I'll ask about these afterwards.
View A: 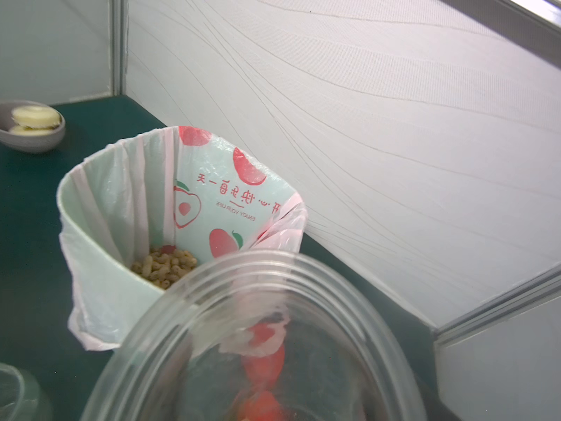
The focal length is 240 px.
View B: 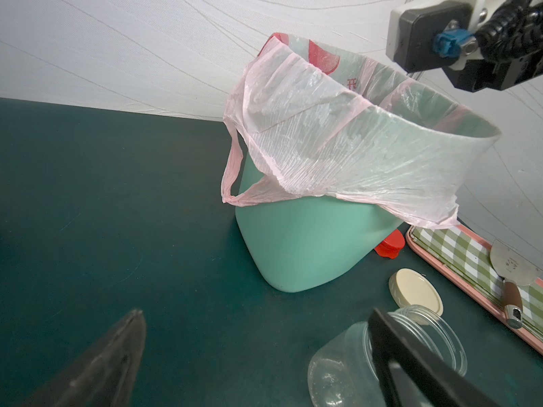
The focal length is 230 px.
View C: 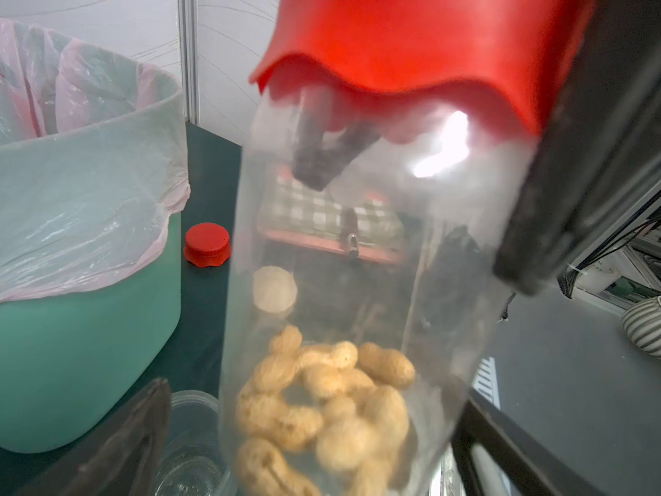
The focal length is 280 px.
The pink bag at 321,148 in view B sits 18.4 centimeters from the camera.
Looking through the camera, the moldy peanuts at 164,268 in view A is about 34.4 centimeters away.
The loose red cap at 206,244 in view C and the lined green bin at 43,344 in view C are 25.5 centimeters apart.
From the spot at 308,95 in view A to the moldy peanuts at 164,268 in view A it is 45.6 centimeters.
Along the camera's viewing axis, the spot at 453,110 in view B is 28.1 centimeters out.
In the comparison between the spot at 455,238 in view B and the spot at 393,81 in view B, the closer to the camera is the spot at 393,81 in view B.
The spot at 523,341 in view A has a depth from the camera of 53.3 centimeters.
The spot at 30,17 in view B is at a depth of 34.2 centimeters.
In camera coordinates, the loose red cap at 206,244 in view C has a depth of 40.1 centimeters.
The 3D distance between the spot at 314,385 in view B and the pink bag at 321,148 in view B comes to 25.1 centimeters.
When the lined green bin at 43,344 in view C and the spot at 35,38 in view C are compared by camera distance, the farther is the spot at 35,38 in view C.
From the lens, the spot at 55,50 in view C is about 21.3 centimeters away.
